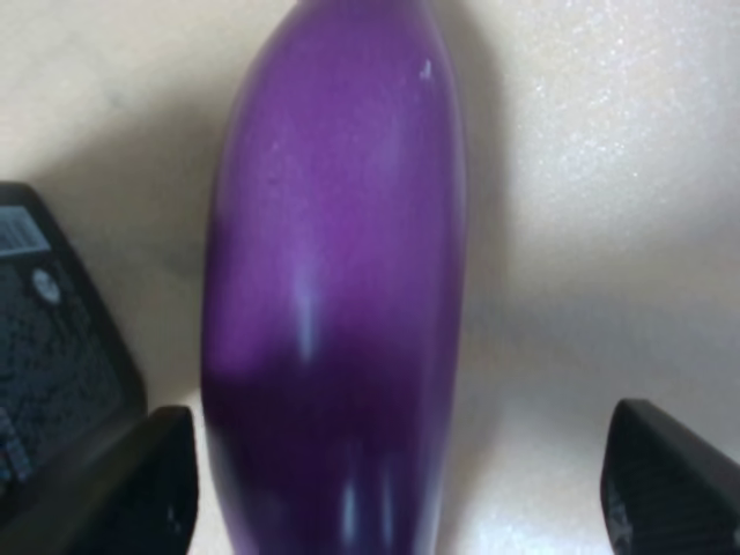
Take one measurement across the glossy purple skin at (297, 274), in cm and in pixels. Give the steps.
Real size ≈ 4.6 cm
Edges: (208, 269), (461, 285)
Size in pixels = √((461 − 208)² + (285 − 269)²) = 254 px
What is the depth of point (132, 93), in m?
0.160
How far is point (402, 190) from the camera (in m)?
0.116
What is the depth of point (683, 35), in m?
0.156
